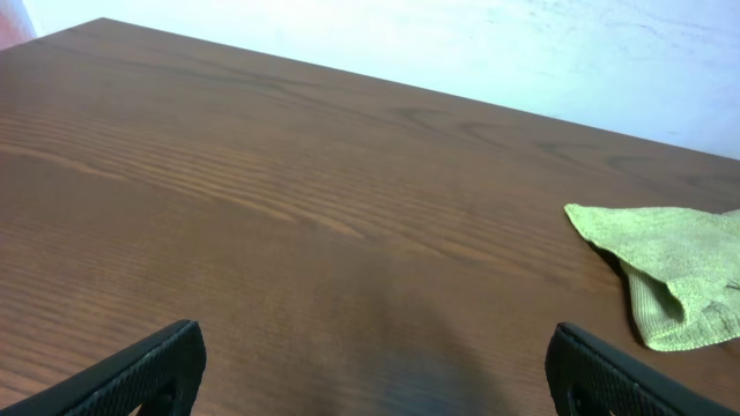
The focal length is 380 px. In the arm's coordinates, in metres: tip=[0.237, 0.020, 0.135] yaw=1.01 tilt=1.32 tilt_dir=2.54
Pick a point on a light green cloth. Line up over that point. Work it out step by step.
Light green cloth: at (674, 244)
Spot straight below the gripper: below the image
Gap right in the image ~ 0.339 m
Gap up in the image ~ 0.218 m
Image right, in the arm's axes = (cos(yaw), sin(yaw)) = (cos(1.01), sin(1.01)) = (0.532, 0.847)
Image up, in the arm's axes = (-sin(yaw), cos(yaw)) = (-0.847, 0.532)
Move = gap right * image right + gap up * image up = 0.339 * (0.532, 0.847) + 0.218 * (-0.847, 0.532) = (-0.004, 0.403) m
New position = tip + move = (0.237, 0.020) + (-0.004, 0.403) = (0.233, 0.423) m
Distance to move = sqrt((-0.004)**2 + 0.403**2) = 0.403 m
Lined up to begin with (within 0.02 m)? 0.403 >= 0.02, so no
